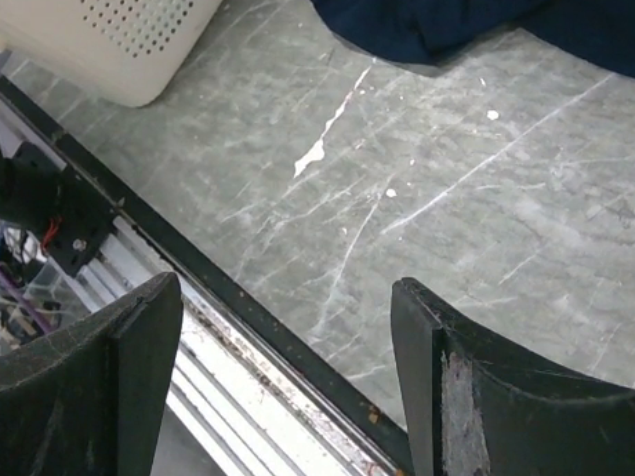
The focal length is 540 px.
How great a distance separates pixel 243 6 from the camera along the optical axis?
0.54 metres

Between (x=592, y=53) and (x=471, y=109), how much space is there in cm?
9.0

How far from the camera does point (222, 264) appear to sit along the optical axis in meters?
0.48

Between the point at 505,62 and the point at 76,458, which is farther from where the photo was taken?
the point at 505,62

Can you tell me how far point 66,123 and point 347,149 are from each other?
0.37m

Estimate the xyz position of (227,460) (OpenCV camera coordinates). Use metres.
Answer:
(-0.071, 0.173, 0.427)

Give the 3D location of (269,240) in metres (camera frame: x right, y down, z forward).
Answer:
(-0.040, 0.002, 0.460)

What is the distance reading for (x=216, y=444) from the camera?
43.5cm

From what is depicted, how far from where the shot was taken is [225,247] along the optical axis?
18.86 inches

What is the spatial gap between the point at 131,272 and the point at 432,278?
0.950ft

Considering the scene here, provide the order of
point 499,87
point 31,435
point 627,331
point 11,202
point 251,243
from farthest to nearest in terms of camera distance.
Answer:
point 11,202 > point 251,243 > point 499,87 > point 627,331 > point 31,435

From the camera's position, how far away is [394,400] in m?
0.38

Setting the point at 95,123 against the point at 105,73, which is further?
the point at 95,123

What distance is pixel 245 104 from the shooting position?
51.0cm

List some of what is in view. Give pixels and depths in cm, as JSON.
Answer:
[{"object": "floor", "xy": [518, 209], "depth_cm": 37.8}]

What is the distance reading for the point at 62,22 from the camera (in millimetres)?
437

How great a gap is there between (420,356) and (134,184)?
1.629 ft

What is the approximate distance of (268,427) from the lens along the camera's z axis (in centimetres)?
41.9
